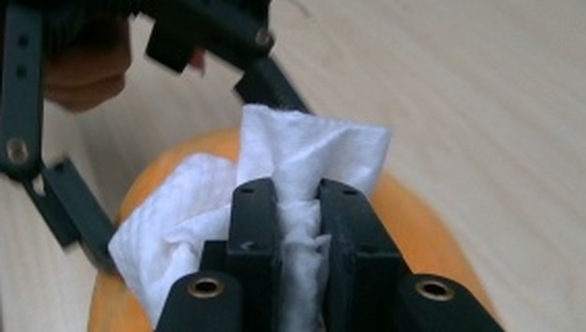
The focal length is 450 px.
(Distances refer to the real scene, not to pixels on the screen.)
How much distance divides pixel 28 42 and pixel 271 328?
0.114 meters

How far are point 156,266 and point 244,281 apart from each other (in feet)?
0.086

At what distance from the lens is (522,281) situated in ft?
0.736

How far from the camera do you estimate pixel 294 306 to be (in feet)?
0.276

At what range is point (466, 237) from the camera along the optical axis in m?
0.240

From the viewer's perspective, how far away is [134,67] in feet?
1.076

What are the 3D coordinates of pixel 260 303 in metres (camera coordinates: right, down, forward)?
(-0.005, 0.022, 0.072)

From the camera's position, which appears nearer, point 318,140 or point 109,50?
point 318,140

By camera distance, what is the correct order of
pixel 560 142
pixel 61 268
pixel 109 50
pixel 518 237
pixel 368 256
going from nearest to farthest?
pixel 368 256
pixel 109 50
pixel 61 268
pixel 518 237
pixel 560 142

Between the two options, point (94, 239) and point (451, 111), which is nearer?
point (94, 239)

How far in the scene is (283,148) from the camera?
114mm

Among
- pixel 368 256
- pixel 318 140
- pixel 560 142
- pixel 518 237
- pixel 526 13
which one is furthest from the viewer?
pixel 526 13

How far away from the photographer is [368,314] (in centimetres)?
7.3

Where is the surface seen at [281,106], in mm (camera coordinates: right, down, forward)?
(-4, -21, 162)

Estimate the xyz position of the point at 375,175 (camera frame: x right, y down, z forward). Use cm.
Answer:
(2.2, 0.3, 12.4)

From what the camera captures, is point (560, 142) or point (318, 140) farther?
point (560, 142)

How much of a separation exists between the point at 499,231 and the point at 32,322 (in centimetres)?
23.4

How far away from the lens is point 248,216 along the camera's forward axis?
82 millimetres

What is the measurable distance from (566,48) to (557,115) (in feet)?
0.274

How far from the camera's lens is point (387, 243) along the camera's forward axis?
7.6cm

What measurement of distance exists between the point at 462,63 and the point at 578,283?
0.177 meters

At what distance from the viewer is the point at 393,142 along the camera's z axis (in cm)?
28.5
